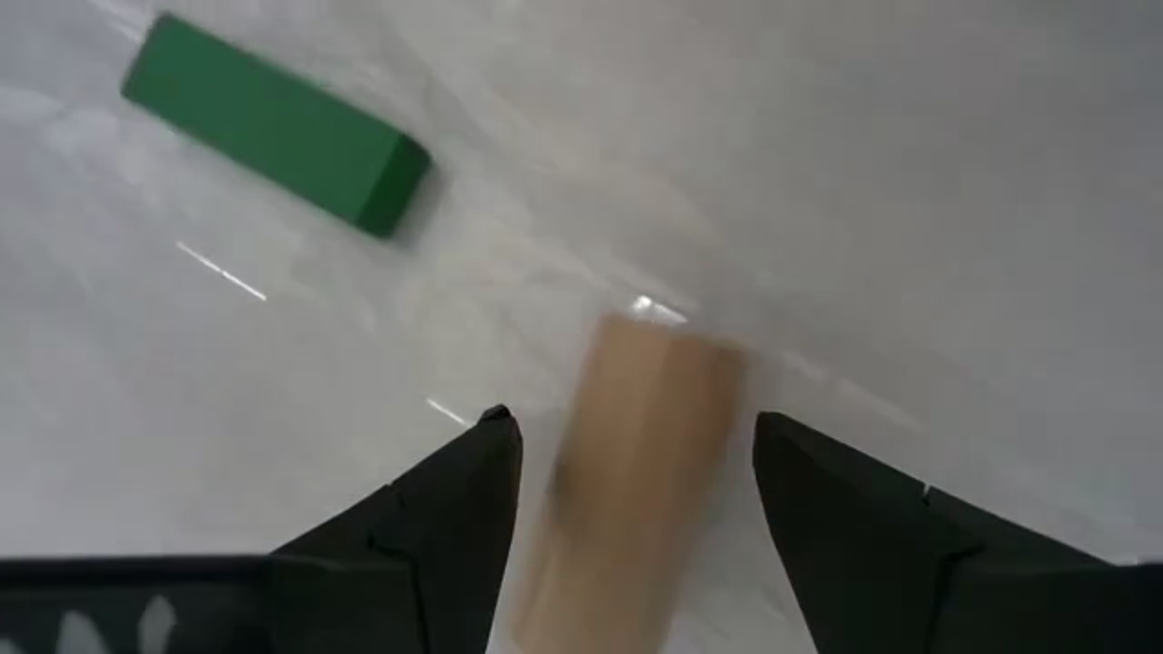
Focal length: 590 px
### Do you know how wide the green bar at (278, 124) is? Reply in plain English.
Close to 2.5 cm.

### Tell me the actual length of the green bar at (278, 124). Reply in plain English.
Estimated 7.8 cm.

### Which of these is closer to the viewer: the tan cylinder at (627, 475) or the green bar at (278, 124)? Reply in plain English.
Should be the tan cylinder.

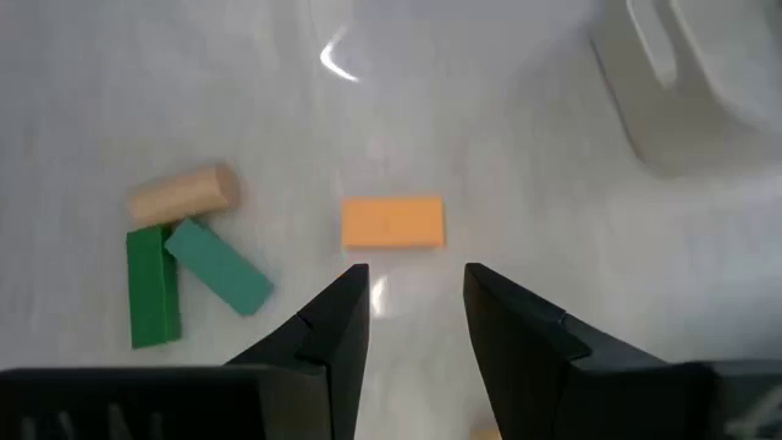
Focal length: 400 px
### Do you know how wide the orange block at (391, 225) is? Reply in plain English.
Close to 3.0 cm.

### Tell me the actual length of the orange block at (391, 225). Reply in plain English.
Estimated 6.1 cm.

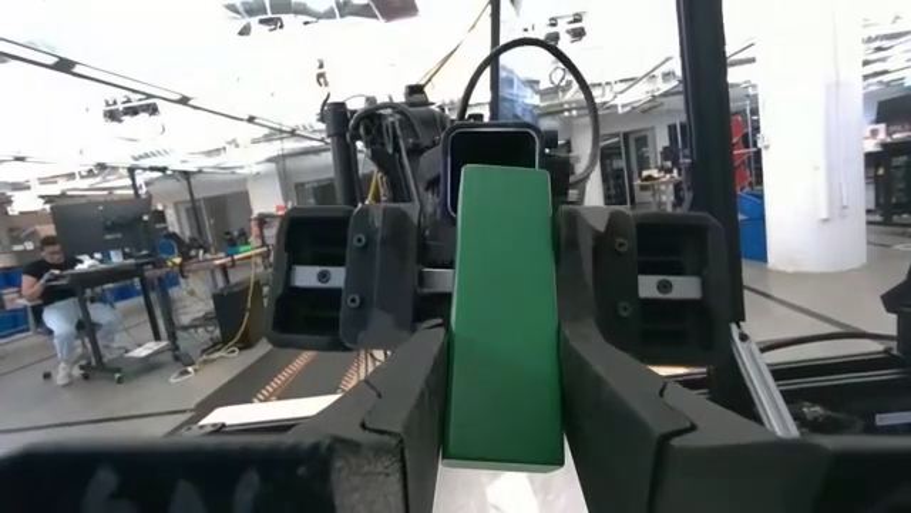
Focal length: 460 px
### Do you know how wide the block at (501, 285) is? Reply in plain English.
Close to 2.4 cm.

